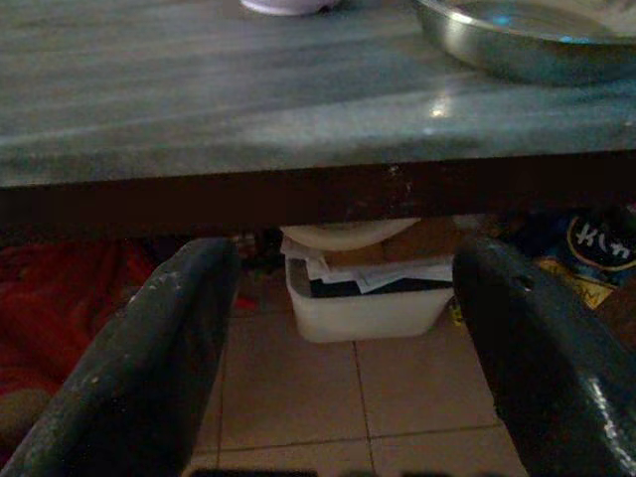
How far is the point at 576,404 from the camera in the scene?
0.060 meters

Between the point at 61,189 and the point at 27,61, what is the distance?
0.262 feet

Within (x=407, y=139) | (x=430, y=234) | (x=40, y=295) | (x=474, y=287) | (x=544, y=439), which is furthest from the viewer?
(x=430, y=234)

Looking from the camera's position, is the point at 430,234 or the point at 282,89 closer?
the point at 282,89

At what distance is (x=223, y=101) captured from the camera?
17.5 cm

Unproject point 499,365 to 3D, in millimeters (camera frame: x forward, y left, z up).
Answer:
(80, -35, -25)

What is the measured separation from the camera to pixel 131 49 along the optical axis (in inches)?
7.94

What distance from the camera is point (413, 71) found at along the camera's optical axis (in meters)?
0.198

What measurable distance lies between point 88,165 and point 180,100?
47mm

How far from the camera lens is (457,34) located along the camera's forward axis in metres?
0.192

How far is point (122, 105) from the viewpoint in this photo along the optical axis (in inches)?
6.75

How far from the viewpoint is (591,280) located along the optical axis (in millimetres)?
675

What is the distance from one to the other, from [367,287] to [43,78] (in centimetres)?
52.9

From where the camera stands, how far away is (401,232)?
26.67 inches

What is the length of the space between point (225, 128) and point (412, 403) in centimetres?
73.7

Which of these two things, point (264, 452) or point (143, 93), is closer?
point (143, 93)

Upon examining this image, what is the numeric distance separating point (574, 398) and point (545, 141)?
0.146m

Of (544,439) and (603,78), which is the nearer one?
(544,439)

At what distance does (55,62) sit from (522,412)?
23.6 centimetres

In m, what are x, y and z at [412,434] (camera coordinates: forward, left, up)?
(0.738, -0.164, -0.359)

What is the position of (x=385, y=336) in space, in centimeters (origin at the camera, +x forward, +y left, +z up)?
(83.9, -12.7, -20.1)

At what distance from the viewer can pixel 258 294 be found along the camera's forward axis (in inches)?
35.43

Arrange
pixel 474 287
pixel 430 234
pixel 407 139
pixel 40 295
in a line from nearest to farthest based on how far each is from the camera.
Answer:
pixel 474 287 → pixel 407 139 → pixel 40 295 → pixel 430 234
